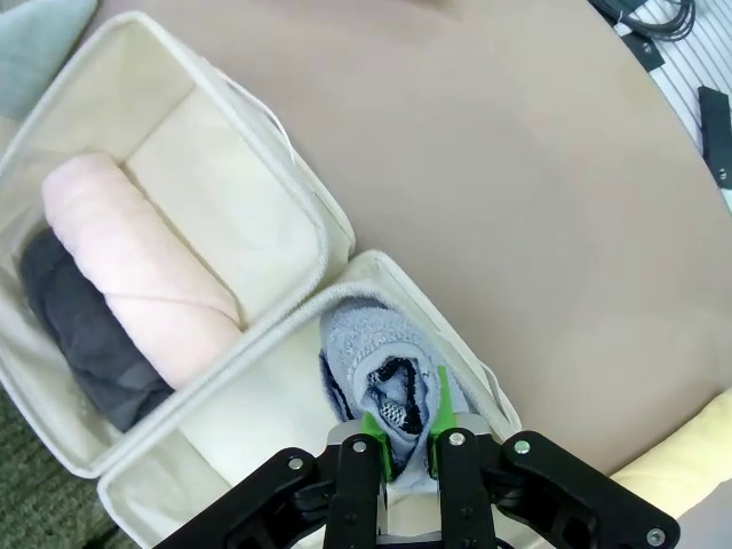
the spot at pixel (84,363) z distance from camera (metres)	0.284
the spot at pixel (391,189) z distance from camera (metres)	0.338
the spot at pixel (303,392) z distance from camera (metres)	0.336
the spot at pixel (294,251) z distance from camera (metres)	0.332
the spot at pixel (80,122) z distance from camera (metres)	0.266
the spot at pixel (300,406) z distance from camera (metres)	0.337
